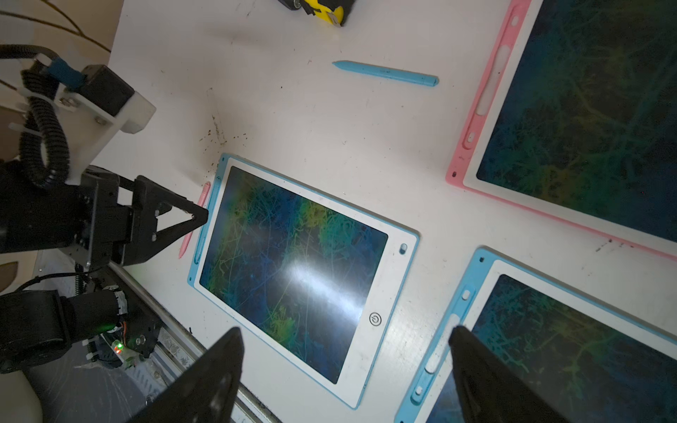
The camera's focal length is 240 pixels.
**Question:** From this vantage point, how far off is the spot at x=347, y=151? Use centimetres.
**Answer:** Roughly 26.7 centimetres

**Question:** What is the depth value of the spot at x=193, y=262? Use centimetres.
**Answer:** Roughly 35.3 centimetres

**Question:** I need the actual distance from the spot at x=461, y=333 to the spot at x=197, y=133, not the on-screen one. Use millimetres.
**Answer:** Roughly 401 millimetres

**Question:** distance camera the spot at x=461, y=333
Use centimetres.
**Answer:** Roughly 9.4 centimetres

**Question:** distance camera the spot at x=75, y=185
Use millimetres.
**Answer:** Roughly 204 millimetres

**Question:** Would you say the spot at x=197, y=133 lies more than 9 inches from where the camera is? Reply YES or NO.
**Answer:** YES

